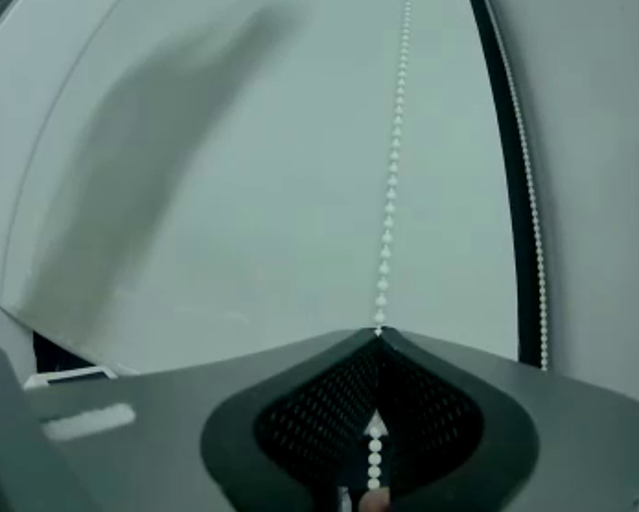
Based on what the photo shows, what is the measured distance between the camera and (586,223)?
13.0cm

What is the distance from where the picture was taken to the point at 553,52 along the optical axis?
5.01 inches

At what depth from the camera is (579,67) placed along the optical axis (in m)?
0.104

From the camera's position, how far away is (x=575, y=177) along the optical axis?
0.136 metres
